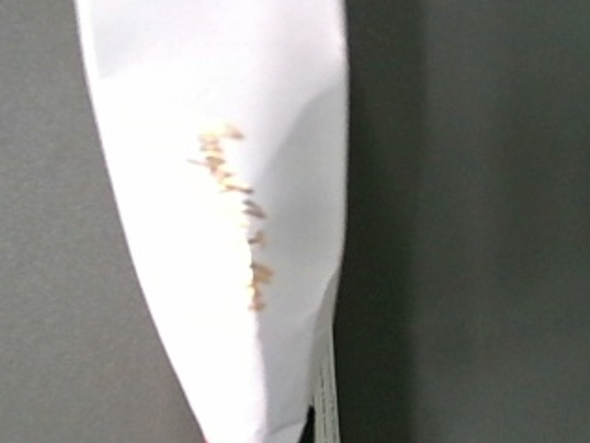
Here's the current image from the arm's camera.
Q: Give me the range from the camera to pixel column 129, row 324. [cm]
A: Maybe 21.4cm.
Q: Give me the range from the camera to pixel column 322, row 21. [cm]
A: Maybe 11.0cm.
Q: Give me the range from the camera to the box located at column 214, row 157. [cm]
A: Maybe 11.0cm.
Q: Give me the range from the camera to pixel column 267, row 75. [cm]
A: Maybe 10.9cm.
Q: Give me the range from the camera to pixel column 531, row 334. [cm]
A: Maybe 21.7cm.
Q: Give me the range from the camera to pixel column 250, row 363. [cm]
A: Maybe 11.7cm.
